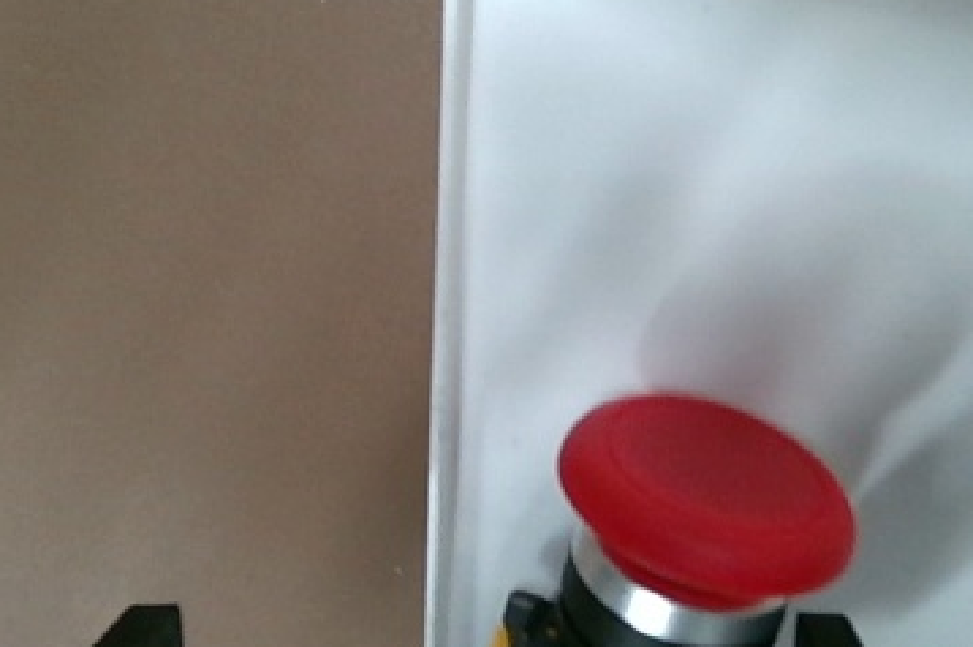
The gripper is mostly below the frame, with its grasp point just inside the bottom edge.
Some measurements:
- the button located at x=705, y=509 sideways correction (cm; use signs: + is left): -2.8
